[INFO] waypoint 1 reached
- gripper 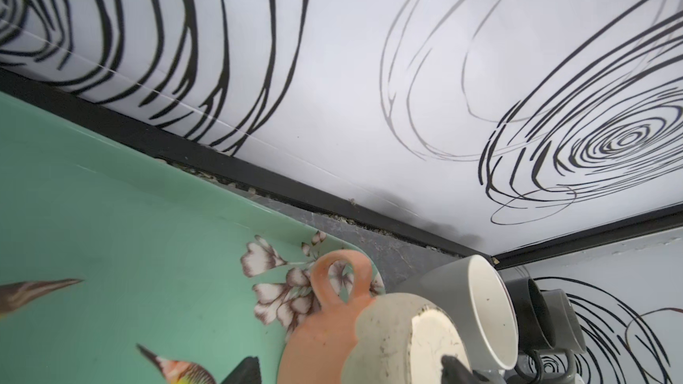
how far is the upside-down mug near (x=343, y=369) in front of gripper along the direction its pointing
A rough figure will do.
2 centimetres

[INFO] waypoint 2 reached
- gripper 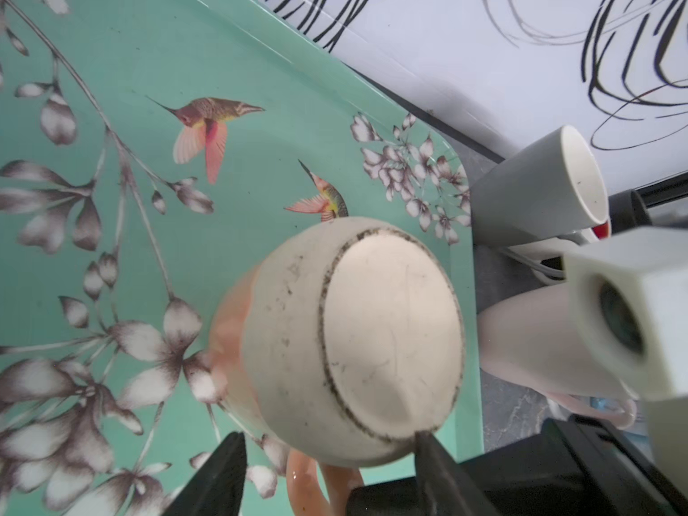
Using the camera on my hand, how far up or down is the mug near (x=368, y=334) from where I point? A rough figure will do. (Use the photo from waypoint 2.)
up 3 centimetres

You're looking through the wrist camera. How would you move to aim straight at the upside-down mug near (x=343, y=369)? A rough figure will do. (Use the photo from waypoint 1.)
left 0 centimetres and down 3 centimetres

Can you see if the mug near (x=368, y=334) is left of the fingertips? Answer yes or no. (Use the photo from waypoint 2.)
no

